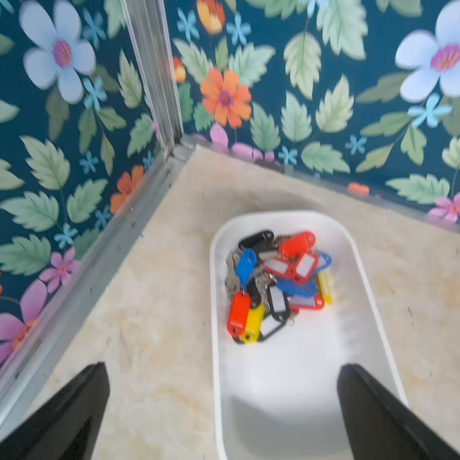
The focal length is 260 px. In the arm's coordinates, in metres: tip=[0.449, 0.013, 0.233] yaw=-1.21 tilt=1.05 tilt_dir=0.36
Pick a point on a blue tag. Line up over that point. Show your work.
Blue tag: at (304, 291)
Where the gripper would land: (228, 398)
Error right in the picture ≈ 0.090 m
Error up in the picture ≈ 0.100 m
Picture right, in the arm's axes = (cos(yaw), sin(yaw)) = (cos(-1.21), sin(-1.21)) = (0.353, -0.936)
Picture up, in the arm's axes = (-sin(yaw), cos(yaw)) = (0.936, 0.353)
Move = error right × picture right + error up × picture up = 0.090 × (0.353, -0.936) + 0.100 × (0.936, 0.353) = (0.125, -0.049) m
Goal = tip + move = (0.449, 0.013) + (0.125, -0.049) = (0.574, -0.036) m
Length of the move = √(0.125² + (-0.049)²) = 0.134 m
Lined up before moving (within 0.02 m)? 0.134 ≥ 0.02, so no
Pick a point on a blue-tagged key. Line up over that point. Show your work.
Blue-tagged key: at (248, 262)
Where the gripper would land: (228, 398)
Error right in the picture ≈ 0.023 m
Error up in the picture ≈ 0.128 m
Picture right, in the arm's axes = (cos(yaw), sin(yaw)) = (cos(-1.21), sin(-1.21)) = (0.353, -0.936)
Picture up, in the arm's axes = (-sin(yaw), cos(yaw)) = (0.936, 0.353)
Move = error right × picture right + error up × picture up = 0.023 × (0.353, -0.936) + 0.128 × (0.936, 0.353) = (0.128, 0.024) m
Goal = tip + move = (0.449, 0.013) + (0.128, 0.024) = (0.577, 0.037) m
Length of the move = √(0.128² + 0.024²) = 0.130 m
Lined up before moving (within 0.02 m)? 0.130 ≥ 0.02, so no
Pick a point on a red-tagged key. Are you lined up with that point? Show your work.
Red-tagged key: at (301, 242)
Where the gripper would land: (228, 398)
Error right in the picture ≈ 0.089 m
Error up in the picture ≈ 0.152 m
Picture right, in the arm's axes = (cos(yaw), sin(yaw)) = (cos(-1.21), sin(-1.21)) = (0.353, -0.936)
Picture up, in the arm's axes = (-sin(yaw), cos(yaw)) = (0.936, 0.353)
Move = error right × picture right + error up × picture up = 0.089 × (0.353, -0.936) + 0.152 × (0.936, 0.353) = (0.174, -0.030) m
Goal = tip + move = (0.449, 0.013) + (0.174, -0.030) = (0.623, -0.017) m
Length of the move = √(0.174² + (-0.030)²) = 0.177 m
Lined up (within 0.02 m)? 0.177 ≥ 0.02, so no
